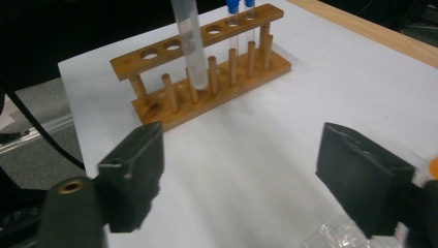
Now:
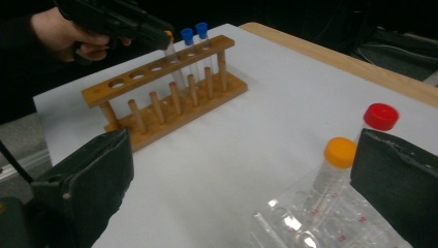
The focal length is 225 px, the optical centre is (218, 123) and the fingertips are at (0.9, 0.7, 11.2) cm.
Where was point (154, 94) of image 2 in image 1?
[190, 69]
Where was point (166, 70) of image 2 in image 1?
[206, 42]
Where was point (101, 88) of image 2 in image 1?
[132, 58]
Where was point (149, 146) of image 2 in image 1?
[180, 126]
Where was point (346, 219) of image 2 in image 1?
out of view
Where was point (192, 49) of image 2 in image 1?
[235, 18]
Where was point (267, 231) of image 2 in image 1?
out of view
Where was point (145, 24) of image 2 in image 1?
out of view
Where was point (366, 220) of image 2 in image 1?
out of view
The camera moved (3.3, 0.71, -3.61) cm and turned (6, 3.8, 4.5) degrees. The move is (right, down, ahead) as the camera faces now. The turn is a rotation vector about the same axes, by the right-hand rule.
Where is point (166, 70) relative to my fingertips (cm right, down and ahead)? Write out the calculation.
Match in image 1: (206, 42)
Lens distortion: small
Without the rotation = (206, 42) rotated by (-6, -3.8, -4.5) degrees = (186, 69)
Parallax in x = 186 - 166 = 20 px
Pixels from centre = 186 - 218 = -32 px
Depth = (focal length × move right - pixels from centre × move ahead) / parallax = (225 × 3.3 - (-32) × (-3.61)) / 20 = (742.5 - 115.52) / 20 = 626.98 / 20 = 31.3 cm
Right of the camera = (x - centre x) × depth / focal length = (166 - 218) × 31.3 / 225 = -7.2 cm
Down from the camera = (y - centre y) × depth / focal length = (70 - 123) × 31.3 / 225 = -7.4 cm
Offset = (right, down, depth) - fingertips = (-7.2, -7.4, 31.3) - (0.9, 0.7, 11.2) = (-8.1, -8.1, 20.1) cm
Would closing now pinch that exact spot? no
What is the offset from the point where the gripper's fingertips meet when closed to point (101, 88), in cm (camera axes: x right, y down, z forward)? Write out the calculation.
Match in image 1: (132, 58)
Lens distortion: small
Without the rotation = (132, 58) rotated by (-6, -3.8, -4.5) degrees = (113, 89)
Parallax in x = 113 - 101 = 12 px
Pixels from centre = 113 - 218 = -105 px
Depth = (focal length × move right - pixels from centre × move ahead) / parallax = (225 × 3.3 - (-105) × (-3.61)) / 12 = (742.5 - 379.05) / 12 = 363.45 / 12 = 30.3 cm
Right of the camera = (x - centre x) × depth / focal length = (101 - 218) × 30.3 / 225 = -15.8 cm
Down from the camera = (y - centre y) × depth / focal length = (88 - 123) × 30.3 / 225 = -4.7 cm
Offset = (right, down, depth) - fingertips = (-15.8, -4.7, 30.3) - (0.9, 0.7, 11.2) = (-16.7, -5.4, 19.1) cm
Would closing now pinch that exact spot? no
